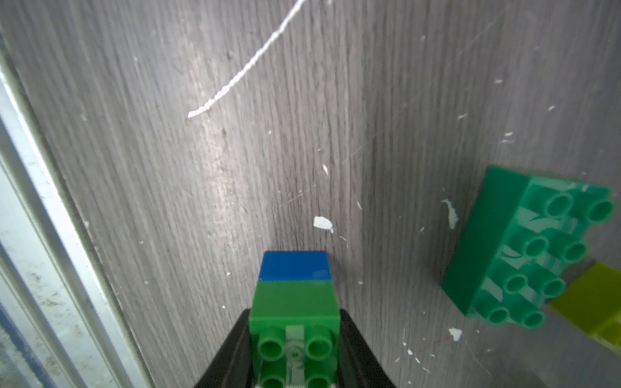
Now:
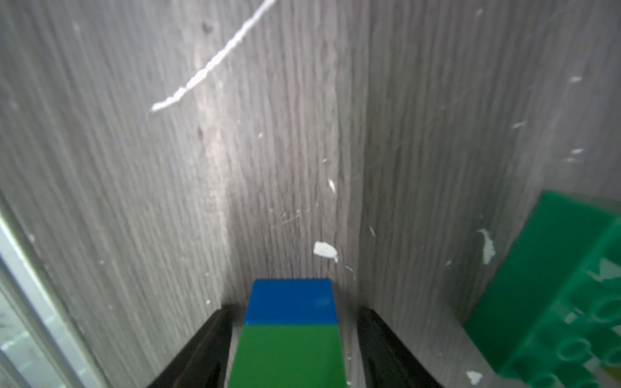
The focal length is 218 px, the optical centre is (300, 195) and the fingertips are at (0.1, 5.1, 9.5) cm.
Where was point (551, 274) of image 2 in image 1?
[496, 228]
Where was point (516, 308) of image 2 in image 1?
[475, 260]
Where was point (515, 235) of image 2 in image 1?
[471, 203]
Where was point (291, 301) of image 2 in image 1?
[298, 263]
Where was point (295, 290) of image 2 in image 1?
[299, 258]
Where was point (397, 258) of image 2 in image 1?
[381, 227]
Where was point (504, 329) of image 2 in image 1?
[468, 279]
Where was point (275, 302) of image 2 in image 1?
[285, 264]
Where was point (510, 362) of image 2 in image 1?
[473, 304]
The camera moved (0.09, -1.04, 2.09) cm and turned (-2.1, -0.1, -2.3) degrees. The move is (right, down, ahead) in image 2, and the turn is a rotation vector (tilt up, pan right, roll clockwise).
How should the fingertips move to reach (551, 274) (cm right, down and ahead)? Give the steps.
Same point in image 1: (496, 228)
Lens distortion: small
Without the rotation = (496, 228) rotated by (2.1, 0.1, 2.3) degrees = (494, 228)
Disparity in x = 494 - 551 = -57 px
Pixels from centre = 494 - 300 = 194 px
Depth = (focal length * move right - pixels from centre * move ahead) / disparity = (218 * 0.09 - 194 * 2.09) / (-57) = (19.62 - 405.46) / (-57) = -385.84 / (-57) = 6.8 cm
Right of the camera = (x - centre x) * depth / focal length = (551 - 300) * 6.8 / 218 = 7.8 cm
Down from the camera = (y - centre y) * depth / focal length = (274 - 195) * 6.8 / 218 = 2.5 cm
Offset = (right, down, depth) - fingertips = (7.8, 2.5, 6.8) - (0.1, 5.1, 9.5) = (7.7, -2.6, -2.7) cm
If I closed now, would that point be between the fingertips? no
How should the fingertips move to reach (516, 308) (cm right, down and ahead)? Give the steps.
Same point in image 1: (475, 260)
Lens distortion: small
Without the rotation = (475, 260) rotated by (2.1, 0.1, 2.3) degrees = (471, 258)
Disparity in y = 258 - 308 = -50 px
Pixels from centre = 258 - 195 = 63 px
Depth = (focal length * move down - pixels from centre * move ahead) / disparity = (218 * (-1.04) - 63 * 2.09) / (-50) = (-226.72 - 131.67) / (-50) = -358.39 / (-50) = 7.2 cm
Right of the camera: about 7.2 cm
Down from the camera: about 3.5 cm
Offset = (right, down, depth) - fingertips = (7.2, 3.5, 7.2) - (0.1, 5.1, 9.5) = (7.1, -1.6, -2.3) cm
If I closed now, would that point be between the fingertips? no
